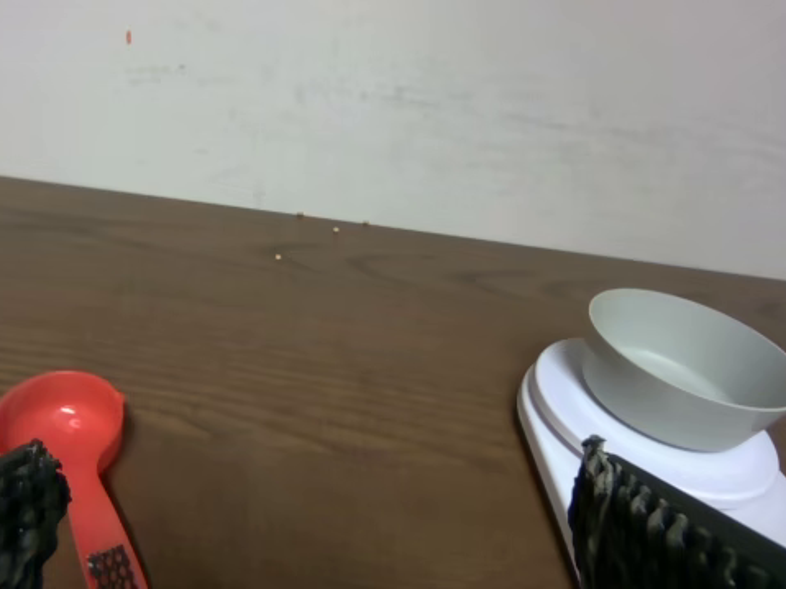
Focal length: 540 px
Query: How far must the jaws travel forward to reach the level of the red scoop?
Result: 0.167 m
Query: In 3D, how far are the fingertips from the white scale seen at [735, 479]?
Result: 0.301 m
Query: Lateral shift needed to align the end effector with the red scoop?
Result: Left 0.145 m
